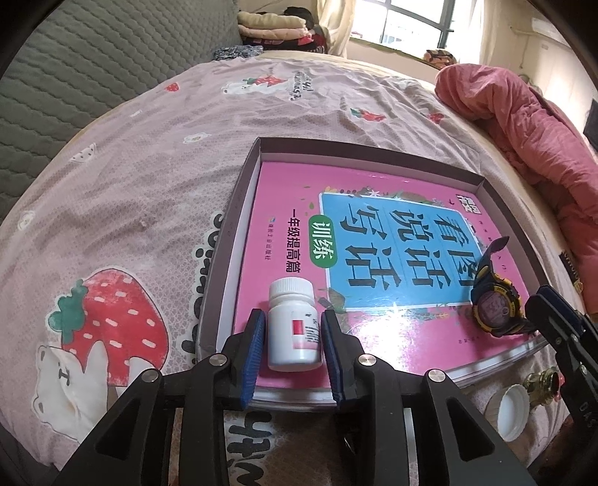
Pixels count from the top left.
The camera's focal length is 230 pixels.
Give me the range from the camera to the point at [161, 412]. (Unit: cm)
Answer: That's 5.2 centimetres.
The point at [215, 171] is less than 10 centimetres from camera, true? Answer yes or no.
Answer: No
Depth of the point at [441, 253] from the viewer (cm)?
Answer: That's 17.3 centimetres.
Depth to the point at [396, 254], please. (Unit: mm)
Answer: Close to 169 millimetres.
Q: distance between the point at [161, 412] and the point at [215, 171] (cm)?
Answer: Best guess: 21.5 centimetres.
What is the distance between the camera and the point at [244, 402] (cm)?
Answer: Maybe 6.5 centimetres.
